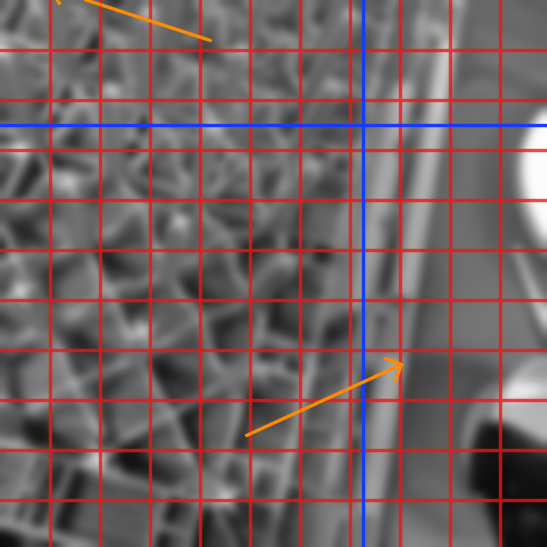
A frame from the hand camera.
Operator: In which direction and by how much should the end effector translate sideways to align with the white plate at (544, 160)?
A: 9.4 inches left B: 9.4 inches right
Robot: B
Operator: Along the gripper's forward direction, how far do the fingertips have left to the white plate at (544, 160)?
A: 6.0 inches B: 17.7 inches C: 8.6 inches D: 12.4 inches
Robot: D
